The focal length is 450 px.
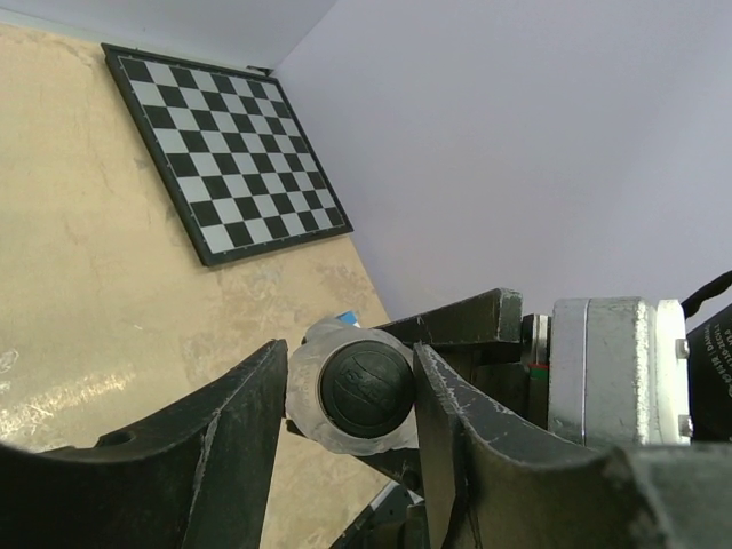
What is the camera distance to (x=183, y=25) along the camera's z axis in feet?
2.170

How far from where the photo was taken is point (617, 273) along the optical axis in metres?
0.622

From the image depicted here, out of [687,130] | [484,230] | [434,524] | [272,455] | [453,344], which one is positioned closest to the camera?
[434,524]

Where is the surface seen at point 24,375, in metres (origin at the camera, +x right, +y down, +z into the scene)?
(-0.300, 0.084, 0.379)

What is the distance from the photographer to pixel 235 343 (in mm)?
547

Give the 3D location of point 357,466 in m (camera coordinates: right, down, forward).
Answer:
(-0.022, 0.259, 0.613)

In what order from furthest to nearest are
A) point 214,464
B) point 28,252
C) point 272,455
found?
point 28,252
point 272,455
point 214,464

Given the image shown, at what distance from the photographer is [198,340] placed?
512mm

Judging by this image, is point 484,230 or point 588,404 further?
point 484,230

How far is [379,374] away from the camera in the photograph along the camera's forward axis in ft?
0.443

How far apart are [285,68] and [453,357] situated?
79.9 centimetres

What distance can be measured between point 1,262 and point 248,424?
43.3cm

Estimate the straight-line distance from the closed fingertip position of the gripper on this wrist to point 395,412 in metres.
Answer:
0.026

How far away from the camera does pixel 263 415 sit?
0.114 m

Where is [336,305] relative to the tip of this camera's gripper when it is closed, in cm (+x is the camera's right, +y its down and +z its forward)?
(-5.0, 2.0, 56.6)

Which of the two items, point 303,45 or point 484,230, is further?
point 303,45

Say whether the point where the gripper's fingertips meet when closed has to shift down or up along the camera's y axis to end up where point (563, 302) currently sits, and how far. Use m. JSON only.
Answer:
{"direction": "up", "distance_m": 0.018}

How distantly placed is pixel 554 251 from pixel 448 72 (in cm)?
32.0

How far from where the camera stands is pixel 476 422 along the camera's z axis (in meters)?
0.083

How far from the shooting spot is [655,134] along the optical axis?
57.3 cm

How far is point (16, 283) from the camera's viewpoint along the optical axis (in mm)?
402

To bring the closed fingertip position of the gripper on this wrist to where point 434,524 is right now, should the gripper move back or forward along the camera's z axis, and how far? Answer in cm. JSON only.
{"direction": "back", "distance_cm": 4.9}

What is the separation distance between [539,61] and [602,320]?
0.627 metres

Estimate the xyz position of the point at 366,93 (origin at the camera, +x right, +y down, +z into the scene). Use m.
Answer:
(-0.012, -0.321, 0.771)

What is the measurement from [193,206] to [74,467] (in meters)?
0.564

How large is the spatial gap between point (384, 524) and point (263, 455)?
0.536m

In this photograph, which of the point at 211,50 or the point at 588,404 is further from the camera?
the point at 211,50
